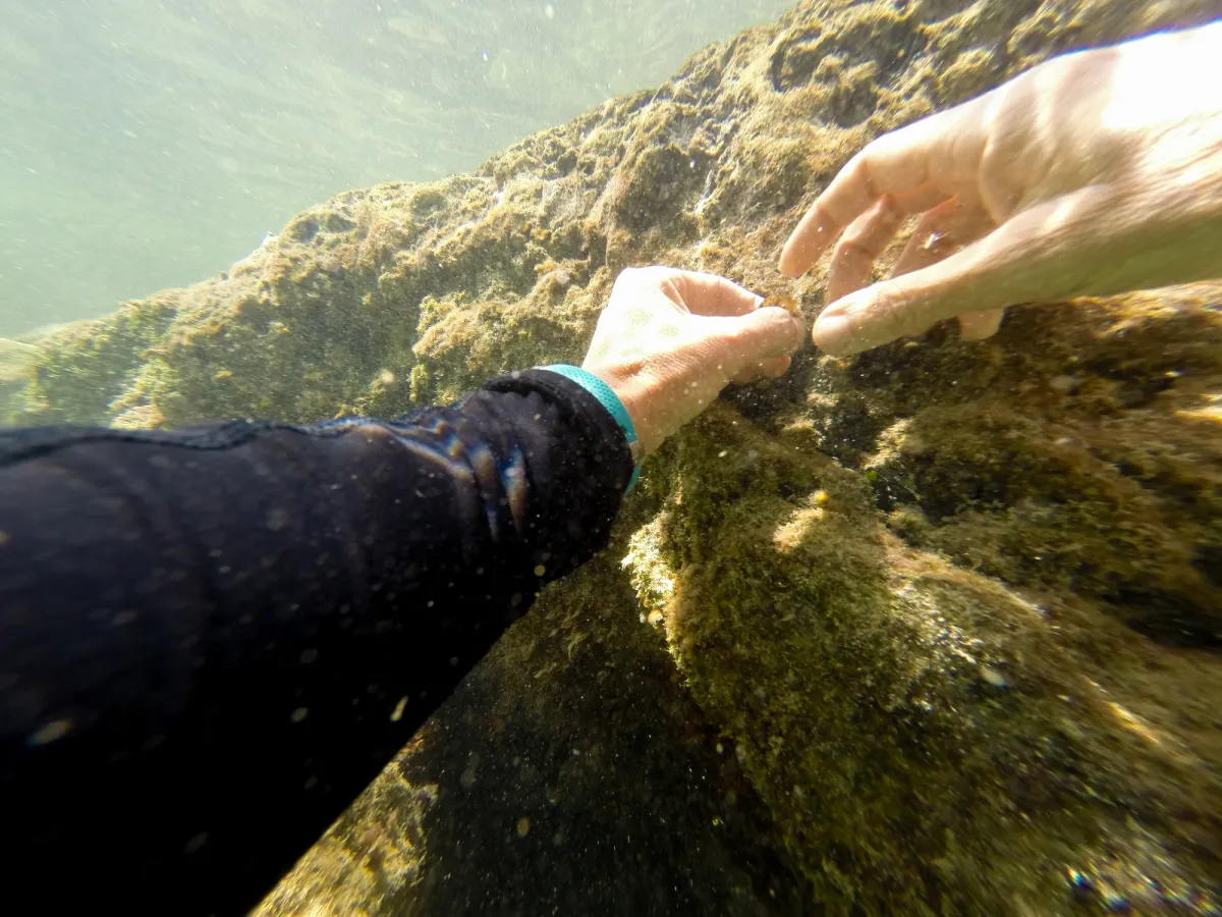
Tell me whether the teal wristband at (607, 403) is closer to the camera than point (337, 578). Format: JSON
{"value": false}
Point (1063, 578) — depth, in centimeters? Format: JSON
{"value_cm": 22.8}
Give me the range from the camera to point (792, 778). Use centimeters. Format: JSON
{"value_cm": 24.3}
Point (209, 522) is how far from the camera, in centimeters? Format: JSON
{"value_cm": 16.8}
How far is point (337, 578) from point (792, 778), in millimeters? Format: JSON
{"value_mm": 203}
